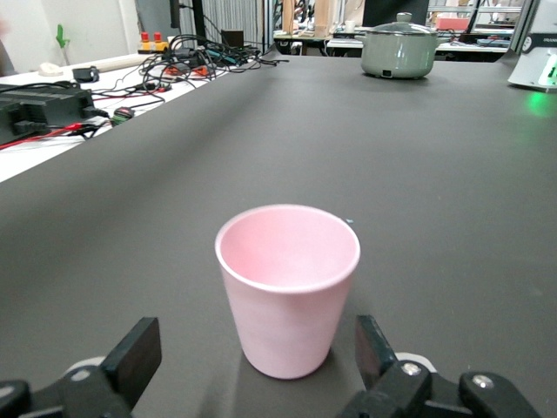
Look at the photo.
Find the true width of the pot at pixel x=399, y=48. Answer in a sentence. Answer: The pot at pixel x=399, y=48 has a width of 9.2 inches.
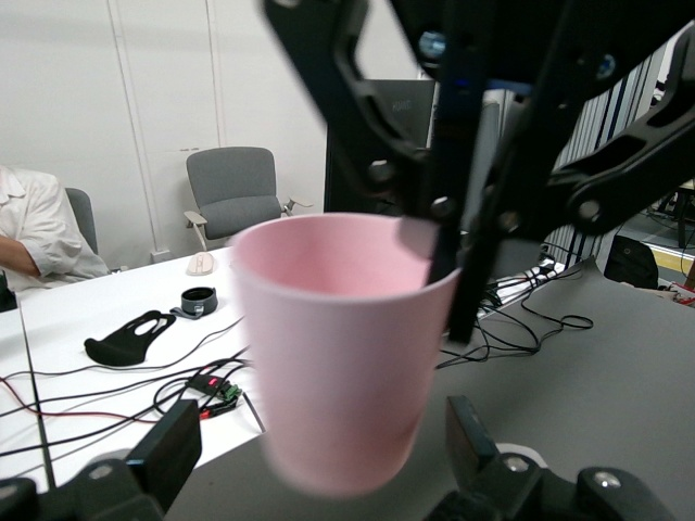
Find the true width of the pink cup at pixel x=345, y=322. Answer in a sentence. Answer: The pink cup at pixel x=345, y=322 has a width of 2.5 inches.
